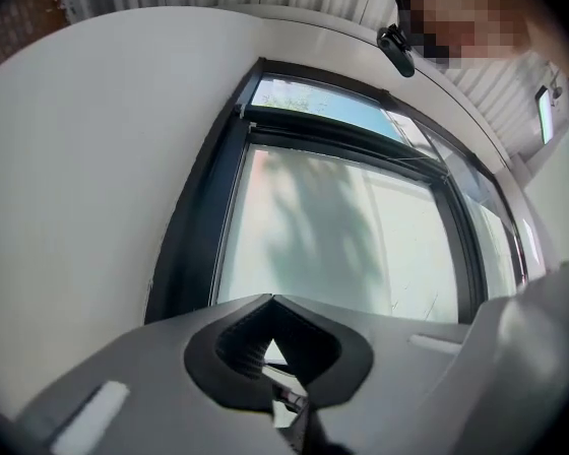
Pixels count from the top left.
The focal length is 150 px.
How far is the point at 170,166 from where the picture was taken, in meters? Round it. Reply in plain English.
Roughly 0.21 metres from the viewpoint.
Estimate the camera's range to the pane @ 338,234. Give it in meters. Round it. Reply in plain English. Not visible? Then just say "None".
The pane @ 338,234 sits about 0.39 metres away.
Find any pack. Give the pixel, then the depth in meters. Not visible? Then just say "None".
None
